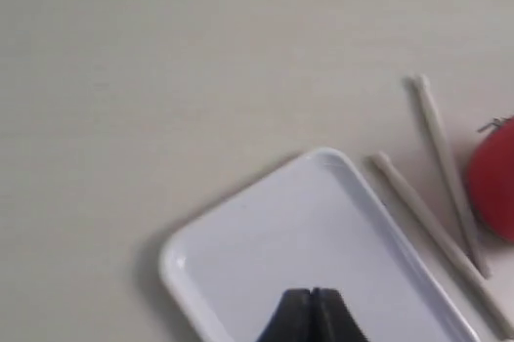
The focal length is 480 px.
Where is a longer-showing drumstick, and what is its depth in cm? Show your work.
Pixel: (506, 330)
Edges: (379, 152), (513, 339)
Span in the image = √((513 - 379)² + (339 - 152)²) = 230 px
Actual span ≈ 21.9 cm
Distance = focal length · actual span / span in the image = 480 · 21.9 / 230 = 45.7 cm
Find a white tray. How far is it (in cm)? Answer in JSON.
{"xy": [309, 227], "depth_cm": 42.5}
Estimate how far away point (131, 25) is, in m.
0.429
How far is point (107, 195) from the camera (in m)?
0.375
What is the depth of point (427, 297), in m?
0.443
